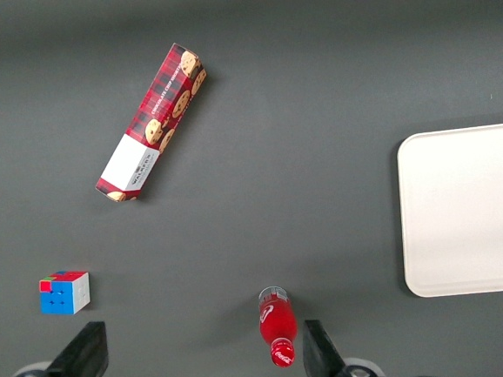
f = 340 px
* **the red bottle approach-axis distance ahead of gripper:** 11.0 in.
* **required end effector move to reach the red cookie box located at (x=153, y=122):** 3.5 in left / 5.0 in up / 13.2 in forward.
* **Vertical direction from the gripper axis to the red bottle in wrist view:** Down.
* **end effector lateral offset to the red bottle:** 3.2 in right.
